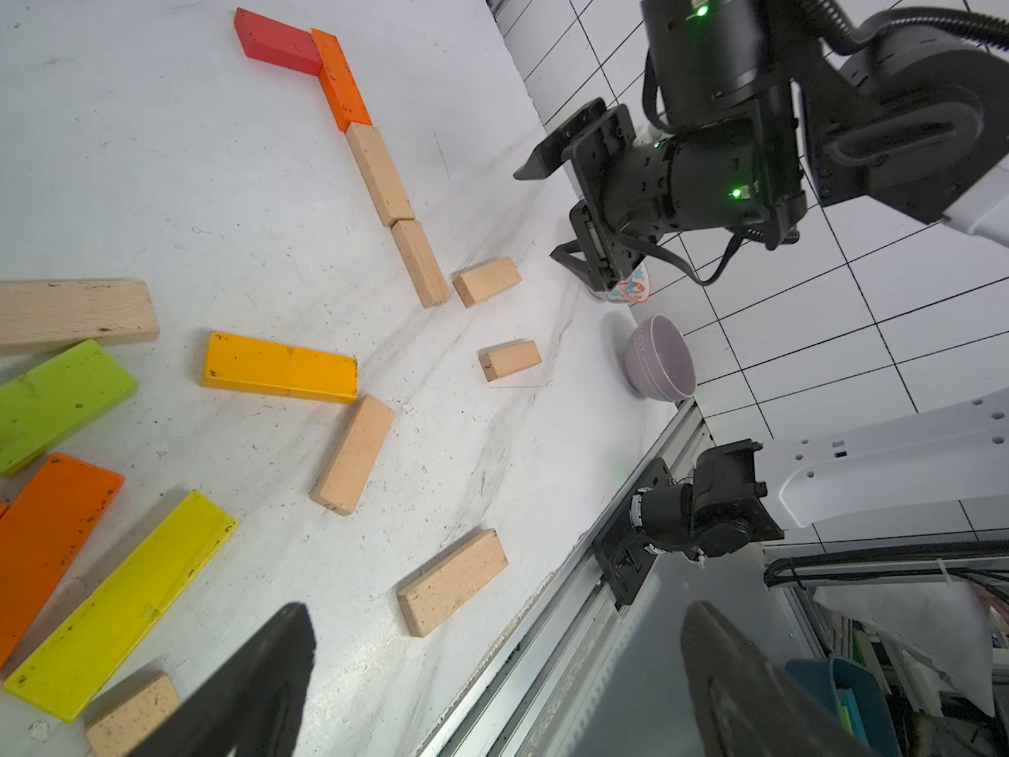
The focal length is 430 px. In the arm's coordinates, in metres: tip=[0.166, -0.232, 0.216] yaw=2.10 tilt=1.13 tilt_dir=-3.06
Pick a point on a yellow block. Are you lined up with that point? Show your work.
Yellow block: at (64, 674)
Where the gripper would land, going straight down: (236, 621)
Error right in the picture: about -0.063 m
Error up in the picture: about -0.016 m
Picture right, in the arm's axes = (cos(yaw), sin(yaw)) = (cos(2.10), sin(2.10)) = (-0.505, 0.863)
Picture up, in the arm's axes = (-sin(yaw), cos(yaw)) = (-0.863, -0.505)
Move = error right * picture right + error up * picture up = -0.063 * (-0.505, 0.863) + (-0.016) * (-0.863, -0.505) = (0.046, -0.046) m
Goal = tip + move = (0.166, -0.232) + (0.046, -0.046) = (0.212, -0.278) m
Distance to move = sqrt(0.046^2 + (-0.046)^2) = 0.065 m
Lined up (within 0.02 m)? 0.065 >= 0.02, so no
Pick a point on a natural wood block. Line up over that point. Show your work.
Natural wood block: at (451, 581)
Where the gripper would land, going straight down: (236, 621)
Error right in the picture: about 0.129 m
Error up in the picture: about 0.023 m
Picture right, in the arm's axes = (cos(yaw), sin(yaw)) = (cos(2.10), sin(2.10)) = (-0.505, 0.863)
Picture up, in the arm's axes = (-sin(yaw), cos(yaw)) = (-0.863, -0.505)
Move = error right * picture right + error up * picture up = 0.129 * (-0.505, 0.863) + 0.023 * (-0.863, -0.505) = (-0.085, 0.100) m
Goal = tip + move = (0.166, -0.232) + (-0.085, 0.100) = (0.081, -0.132) m
Distance to move = sqrt((-0.085)^2 + 0.100^2) = 0.131 m
Lined up to begin with (within 0.02 m)? 0.131 >= 0.02, so no
